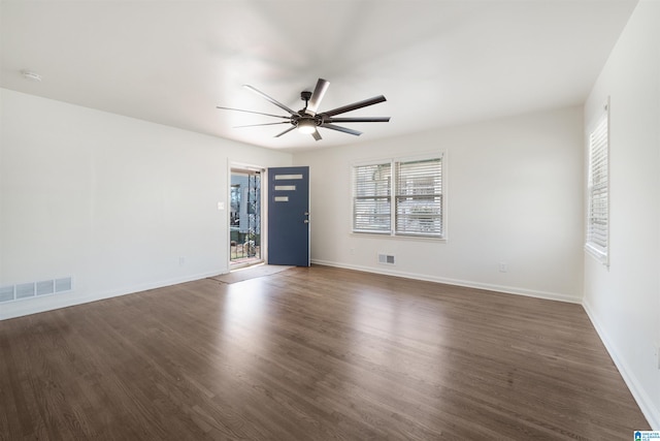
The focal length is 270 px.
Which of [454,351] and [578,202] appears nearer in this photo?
[454,351]

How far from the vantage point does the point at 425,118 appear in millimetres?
4094

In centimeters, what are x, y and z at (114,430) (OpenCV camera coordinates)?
(-126, 122, 156)

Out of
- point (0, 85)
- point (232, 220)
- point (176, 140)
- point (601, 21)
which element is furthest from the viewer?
point (232, 220)

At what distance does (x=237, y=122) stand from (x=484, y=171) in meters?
3.99

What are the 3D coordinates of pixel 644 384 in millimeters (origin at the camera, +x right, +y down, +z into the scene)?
(2034, 1062, 1731)

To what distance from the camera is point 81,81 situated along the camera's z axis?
291cm

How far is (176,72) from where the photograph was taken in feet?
8.95

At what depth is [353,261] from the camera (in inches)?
228

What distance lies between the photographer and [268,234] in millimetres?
6285

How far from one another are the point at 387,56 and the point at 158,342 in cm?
344

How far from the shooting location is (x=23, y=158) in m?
3.22

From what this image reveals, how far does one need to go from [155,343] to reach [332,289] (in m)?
2.44

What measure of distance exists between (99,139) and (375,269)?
5.00 m

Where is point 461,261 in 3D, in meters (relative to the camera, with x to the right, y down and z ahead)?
(2.21, 0.69, 4.50)

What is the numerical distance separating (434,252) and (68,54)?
526 cm

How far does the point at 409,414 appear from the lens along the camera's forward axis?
167cm

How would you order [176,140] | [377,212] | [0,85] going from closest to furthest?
[0,85] → [176,140] → [377,212]

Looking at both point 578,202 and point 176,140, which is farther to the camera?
point 176,140

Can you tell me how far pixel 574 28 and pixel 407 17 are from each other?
135 centimetres

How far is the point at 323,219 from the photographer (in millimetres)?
6258

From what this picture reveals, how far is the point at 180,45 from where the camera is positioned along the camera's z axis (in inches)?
90.3
